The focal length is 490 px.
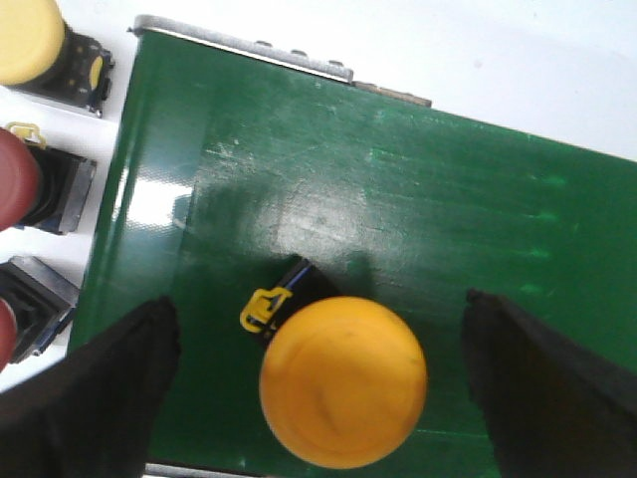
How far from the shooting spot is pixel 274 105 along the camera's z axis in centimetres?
18.8

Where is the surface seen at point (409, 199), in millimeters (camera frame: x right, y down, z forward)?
(37, -7, 198)

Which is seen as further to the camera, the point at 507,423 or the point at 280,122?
the point at 280,122

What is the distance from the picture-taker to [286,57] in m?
0.188

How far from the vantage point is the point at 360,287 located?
0.195m

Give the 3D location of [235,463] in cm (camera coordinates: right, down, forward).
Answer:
(-3.2, 9.3, 18.5)

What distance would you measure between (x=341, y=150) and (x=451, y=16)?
0.130 meters

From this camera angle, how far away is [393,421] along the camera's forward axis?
0.132 meters

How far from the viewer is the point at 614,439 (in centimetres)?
6.6

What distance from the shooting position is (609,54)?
0.939ft

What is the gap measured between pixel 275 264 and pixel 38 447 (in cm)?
12.6

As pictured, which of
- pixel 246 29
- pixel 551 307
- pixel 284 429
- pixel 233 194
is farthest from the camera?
pixel 246 29

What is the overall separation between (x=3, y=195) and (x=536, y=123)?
0.257 meters

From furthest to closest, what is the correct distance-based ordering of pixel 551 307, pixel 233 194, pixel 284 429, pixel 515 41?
pixel 515 41 → pixel 551 307 → pixel 233 194 → pixel 284 429

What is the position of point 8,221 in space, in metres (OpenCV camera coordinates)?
(-0.105, 0.002, 0.167)

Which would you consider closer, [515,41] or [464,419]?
[464,419]

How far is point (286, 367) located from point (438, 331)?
0.297 ft

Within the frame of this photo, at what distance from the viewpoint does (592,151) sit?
211 millimetres

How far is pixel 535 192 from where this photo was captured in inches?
8.14

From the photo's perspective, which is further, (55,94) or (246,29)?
(246,29)

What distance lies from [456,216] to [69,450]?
0.533 feet

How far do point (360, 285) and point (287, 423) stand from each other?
0.075 meters

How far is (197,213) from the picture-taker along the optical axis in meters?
0.184
